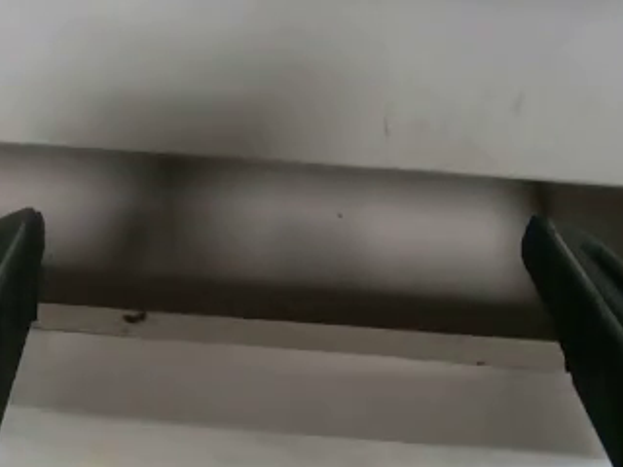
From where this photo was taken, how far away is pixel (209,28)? About 123 mm
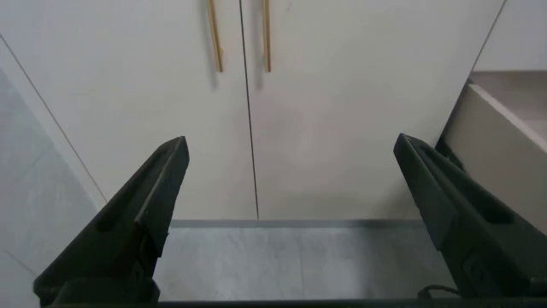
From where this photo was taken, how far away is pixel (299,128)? About 569 mm
